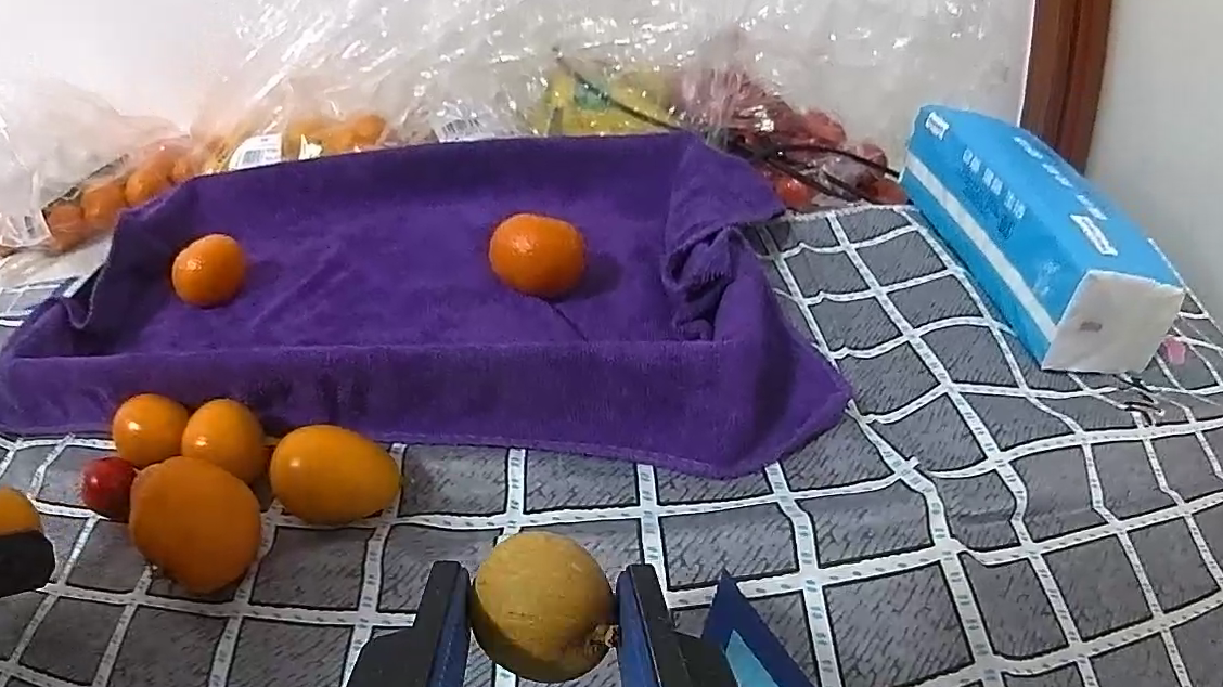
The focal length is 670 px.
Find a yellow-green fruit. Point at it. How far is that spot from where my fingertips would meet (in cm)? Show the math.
Where the fingertips would meet: pixel (547, 599), depth ≈ 12.9 cm
Yellow-green fruit: pixel (544, 603), depth ≈ 10.9 cm
Forward = object depth − fingertip depth = 10.9 − 12.9 = -2.0 cm
Right of the fingertips ≈ -0.1 cm
Down from the fingertips ≈ -0.5 cm
Straight-line distance = √(forward² + right² + down²) = √((-2.0)² + (-0.1)² + (-0.5)²) = 2.1 cm
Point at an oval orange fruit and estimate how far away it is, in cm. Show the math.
Position in the image: (532, 250)
Edge pixels: (489, 244), (585, 266)
Apparent span = √((585 − 489)² + (266 − 244)²) = 98 px
Real span ≈ 4.3 cm
Distance = focal length × real span ÷ apparent span = 670 × 4.3 ÷ 98 = 29.4 cm
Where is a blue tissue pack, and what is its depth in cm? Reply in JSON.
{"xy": [1063, 264], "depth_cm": 20.5}
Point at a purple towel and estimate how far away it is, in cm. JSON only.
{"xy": [370, 319], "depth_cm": 29.5}
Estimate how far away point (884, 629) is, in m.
0.158
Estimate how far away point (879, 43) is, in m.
0.373
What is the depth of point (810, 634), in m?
0.163
